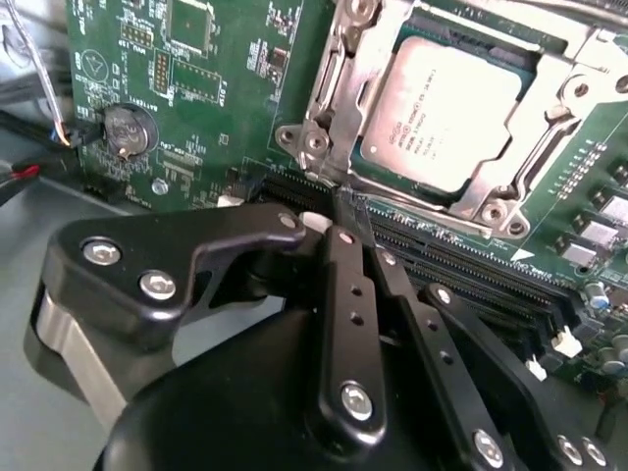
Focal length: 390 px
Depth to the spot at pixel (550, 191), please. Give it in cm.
About 13.6 cm from the camera.
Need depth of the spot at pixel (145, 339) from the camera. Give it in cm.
7.0 cm, roughly.
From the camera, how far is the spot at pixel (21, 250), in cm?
15.5 cm from the camera.
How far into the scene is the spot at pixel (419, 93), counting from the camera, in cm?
About 12.3 cm.
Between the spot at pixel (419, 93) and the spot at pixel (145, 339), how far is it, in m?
~0.104 m
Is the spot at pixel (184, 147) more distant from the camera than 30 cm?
no
